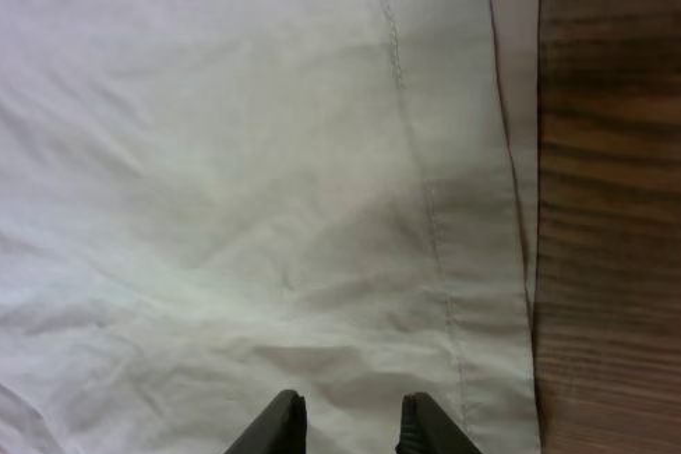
1. Approach-axis distance from fingertips to the cloth at pixel x=214, y=201, please.
It's 9.7 centimeters.
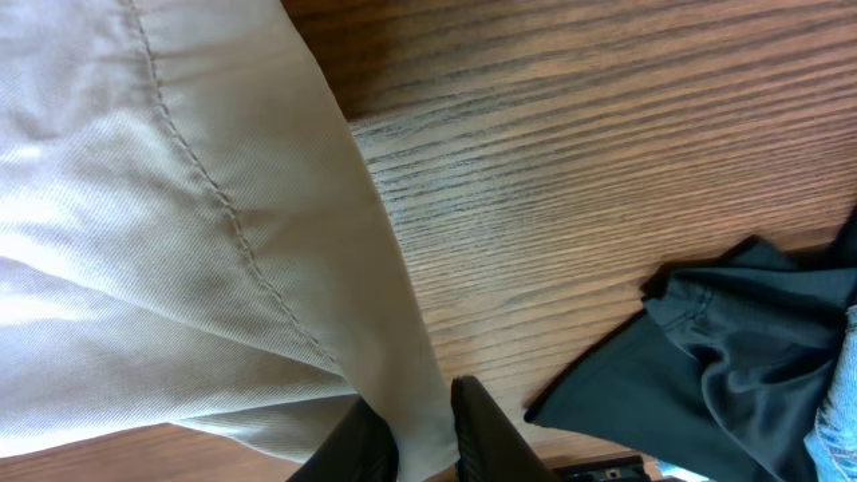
2. Approach-axis distance from fingertips to the black garment at pixel x=700, y=387, please.
It's 10.6 centimeters.
